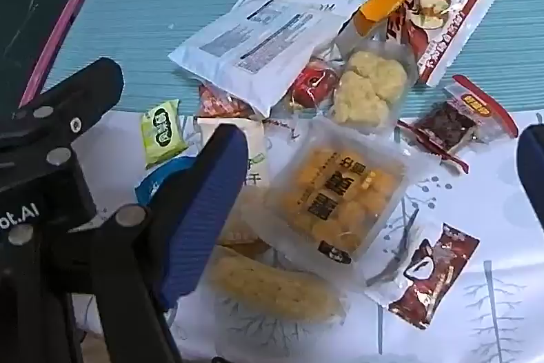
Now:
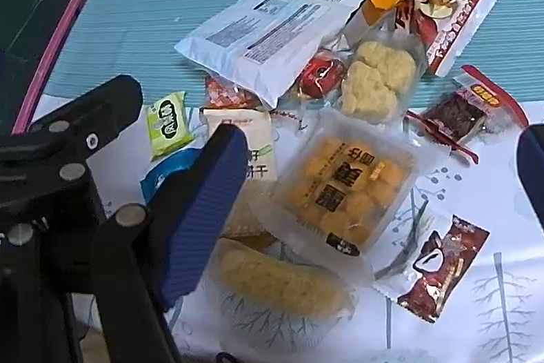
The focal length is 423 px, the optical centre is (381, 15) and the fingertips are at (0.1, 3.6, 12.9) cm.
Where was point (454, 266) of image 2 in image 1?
[444, 274]
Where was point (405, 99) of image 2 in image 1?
[396, 109]
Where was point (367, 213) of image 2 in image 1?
[358, 221]
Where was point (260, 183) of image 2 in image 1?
[253, 190]
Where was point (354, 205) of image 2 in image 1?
[346, 213]
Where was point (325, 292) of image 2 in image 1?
[317, 298]
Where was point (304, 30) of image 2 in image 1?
[296, 40]
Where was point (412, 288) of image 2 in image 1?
[403, 295]
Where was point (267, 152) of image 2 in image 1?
[261, 160]
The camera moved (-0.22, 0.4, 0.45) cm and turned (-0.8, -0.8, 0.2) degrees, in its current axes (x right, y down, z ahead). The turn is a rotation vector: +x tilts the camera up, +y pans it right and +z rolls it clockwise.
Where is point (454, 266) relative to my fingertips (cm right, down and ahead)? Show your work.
In image 1: (444, 274)
Lens distortion: too large to triangulate
Estimated depth ≈ 26.2 cm
Right of the camera ≈ 5.2 cm
Down from the camera ≈ 18.1 cm
Offset = (right, down, depth) − fingertips = (5.2, 18.1, 26.2) − (0.1, 3.6, 12.9) = (5.1, 14.5, 13.3) cm
Between the fingers? no
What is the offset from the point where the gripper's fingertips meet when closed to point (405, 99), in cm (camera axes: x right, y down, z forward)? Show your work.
In image 1: (396, 109)
Lens distortion: small
With the camera's turn undone = (396, 109) rotated by (0.8, 0.8, -0.2) degrees = (402, 103)
Disparity in y = 103 − 99 = 4 px, too small to triangulate
Estimated depth ≈ 34.5 cm
Right of the camera ≈ 2.0 cm
Down from the camera ≈ 7.0 cm
Offset = (right, down, depth) − fingertips = (2.0, 7.0, 34.5) − (0.1, 3.6, 12.9) = (1.9, 3.4, 21.6) cm
Between the fingers? no
